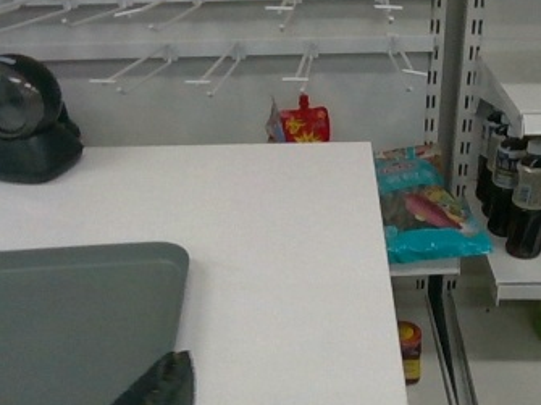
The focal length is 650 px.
pixel (310, 279)–pixel (238, 291) distance (centimeters) = 6.3
camera depth of pixel (310, 279) (centimeters) = 55.9
pixel (428, 391) depth (from camera) (centimeters) = 115.5
pixel (238, 291) distance from lens (centimeters) = 55.2
